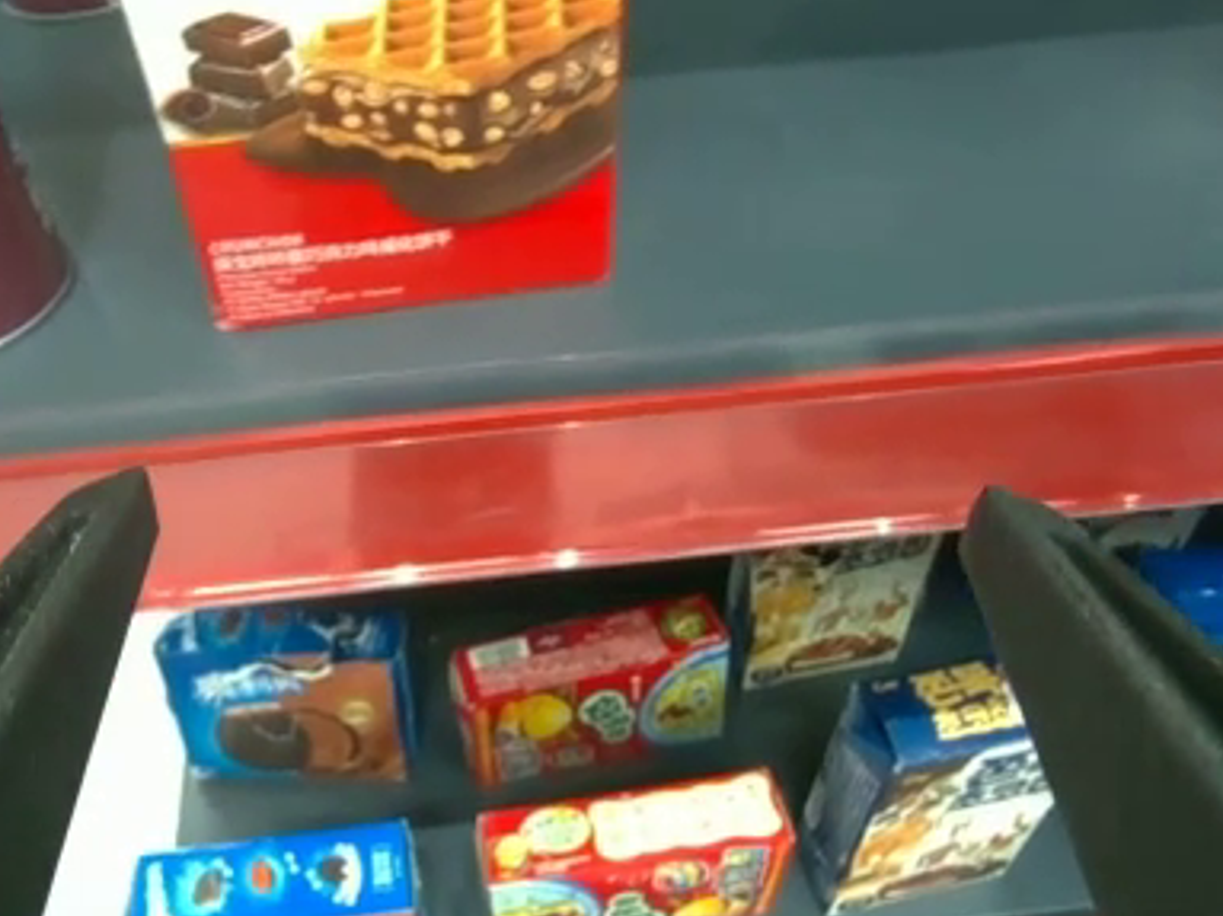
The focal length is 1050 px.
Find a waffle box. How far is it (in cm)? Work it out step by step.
Pixel: (387, 119)
Opposite edges: (170, 157), (611, 157)
Size in the image = 611 - 170 = 441 px
Real size: about 9.0 cm
Depth = focal length * real size / size in the image = 1050 * 9.0 / 441 = 21.4 cm
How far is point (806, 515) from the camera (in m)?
0.231
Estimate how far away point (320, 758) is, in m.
0.574
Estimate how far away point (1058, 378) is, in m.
0.215
